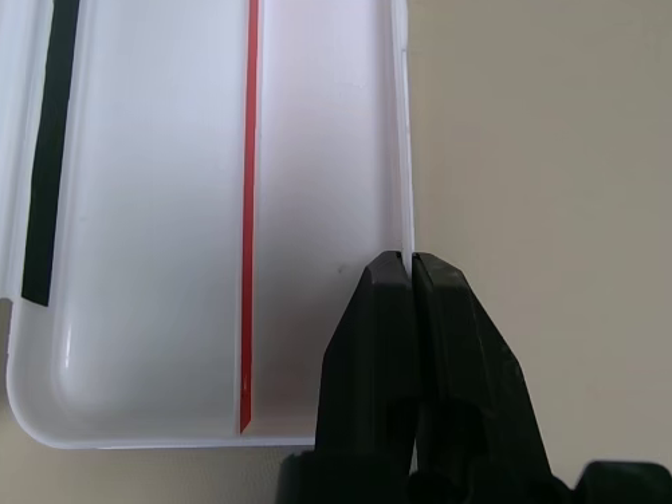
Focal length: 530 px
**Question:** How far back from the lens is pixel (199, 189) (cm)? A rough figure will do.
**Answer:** 13 centimeters

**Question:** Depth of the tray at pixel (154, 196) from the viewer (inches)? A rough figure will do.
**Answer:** 5 inches

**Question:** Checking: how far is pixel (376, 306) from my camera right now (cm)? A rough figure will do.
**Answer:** 9 centimeters

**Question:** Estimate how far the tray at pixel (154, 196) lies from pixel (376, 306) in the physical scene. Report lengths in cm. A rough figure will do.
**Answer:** 7 centimeters

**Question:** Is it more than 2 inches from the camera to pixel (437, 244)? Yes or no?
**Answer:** yes

